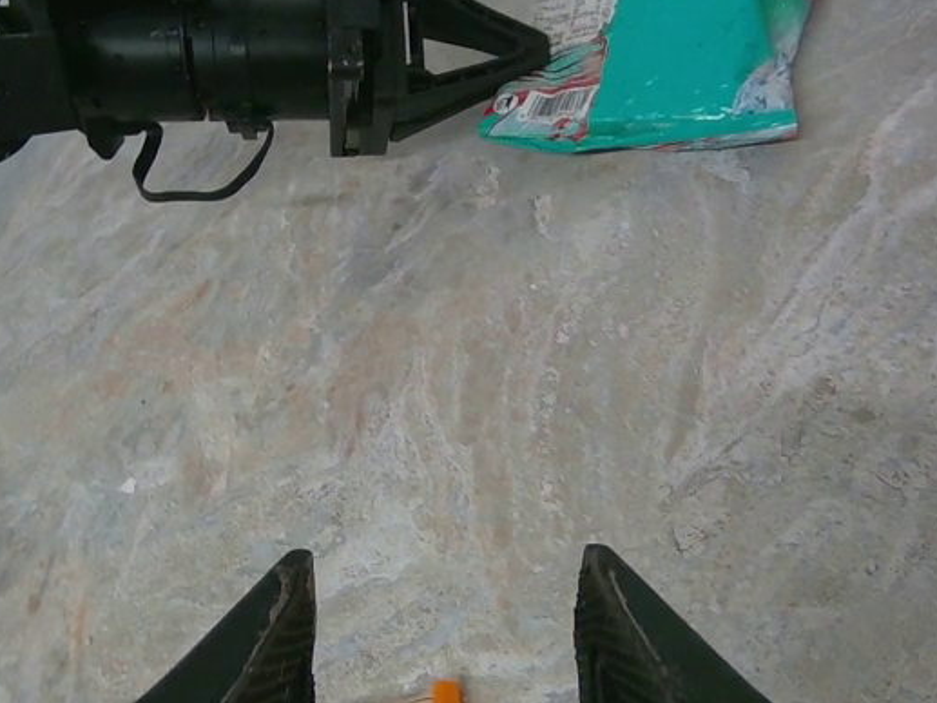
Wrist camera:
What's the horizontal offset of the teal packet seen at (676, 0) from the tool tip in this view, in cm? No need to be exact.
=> 9 cm right
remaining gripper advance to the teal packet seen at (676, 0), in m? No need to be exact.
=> roughly 0.24 m
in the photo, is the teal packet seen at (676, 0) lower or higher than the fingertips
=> higher
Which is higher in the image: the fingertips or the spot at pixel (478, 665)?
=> the fingertips
